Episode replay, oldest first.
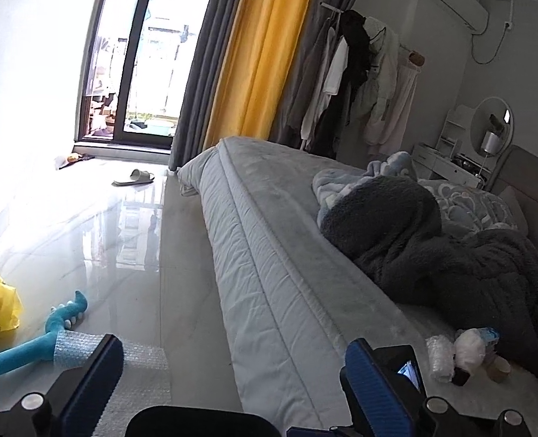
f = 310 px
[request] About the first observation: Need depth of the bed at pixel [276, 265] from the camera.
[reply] roughly 53.0 centimetres
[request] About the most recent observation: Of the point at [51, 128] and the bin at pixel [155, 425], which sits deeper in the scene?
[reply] the point at [51, 128]
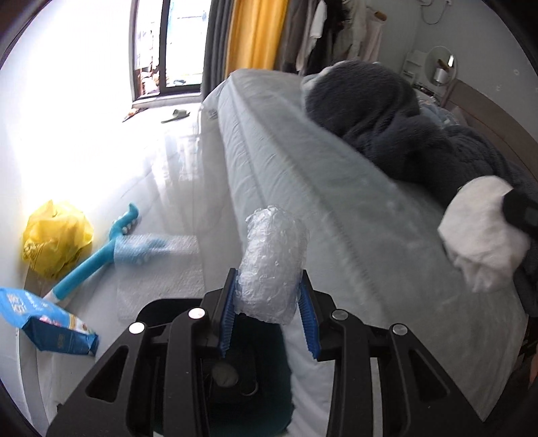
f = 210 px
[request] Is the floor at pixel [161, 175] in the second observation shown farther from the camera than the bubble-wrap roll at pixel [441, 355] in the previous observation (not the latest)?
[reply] yes
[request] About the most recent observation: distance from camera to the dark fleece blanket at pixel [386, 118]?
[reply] roughly 25.6 centimetres
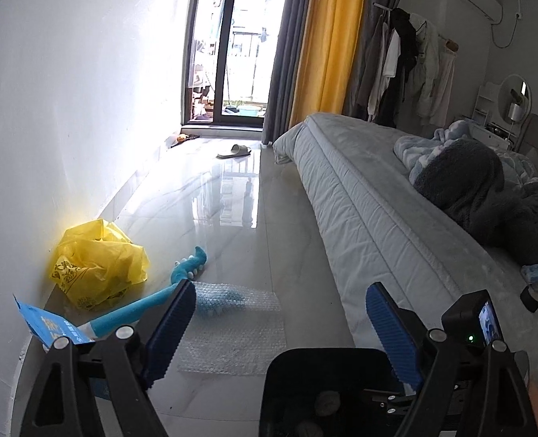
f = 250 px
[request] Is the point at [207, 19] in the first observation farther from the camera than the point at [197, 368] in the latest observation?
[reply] yes
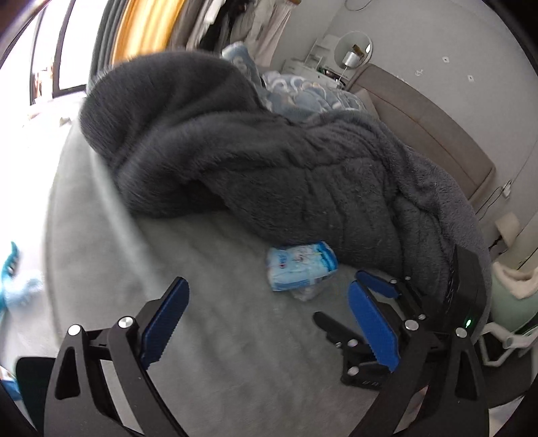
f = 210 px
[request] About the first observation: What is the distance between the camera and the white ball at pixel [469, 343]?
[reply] roughly 33.3 centimetres
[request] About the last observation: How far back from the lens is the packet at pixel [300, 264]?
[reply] roughly 21.2 centimetres
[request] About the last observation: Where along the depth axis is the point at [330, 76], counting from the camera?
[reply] roughly 164.3 centimetres
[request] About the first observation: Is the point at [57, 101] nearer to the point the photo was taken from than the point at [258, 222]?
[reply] no
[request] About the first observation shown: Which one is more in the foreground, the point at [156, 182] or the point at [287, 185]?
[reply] the point at [287, 185]
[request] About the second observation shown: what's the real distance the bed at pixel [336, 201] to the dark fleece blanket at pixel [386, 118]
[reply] roughly 18.2 centimetres
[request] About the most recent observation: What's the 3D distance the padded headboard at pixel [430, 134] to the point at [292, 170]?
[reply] roughly 168.9 centimetres
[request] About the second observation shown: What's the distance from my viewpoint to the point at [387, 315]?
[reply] roughly 13.6 centimetres
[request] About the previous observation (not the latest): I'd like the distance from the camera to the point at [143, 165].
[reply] roughly 127.9 centimetres
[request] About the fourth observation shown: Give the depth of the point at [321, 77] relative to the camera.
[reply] roughly 159.5 centimetres
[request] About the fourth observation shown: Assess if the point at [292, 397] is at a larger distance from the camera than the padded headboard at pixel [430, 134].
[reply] no
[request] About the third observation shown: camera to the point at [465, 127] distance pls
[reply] roughly 60.0 centimetres
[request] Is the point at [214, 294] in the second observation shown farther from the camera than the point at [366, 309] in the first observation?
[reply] no
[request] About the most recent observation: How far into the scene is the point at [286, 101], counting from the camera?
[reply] roughly 53.0 centimetres
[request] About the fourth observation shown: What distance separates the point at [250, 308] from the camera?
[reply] roughly 19.1 centimetres
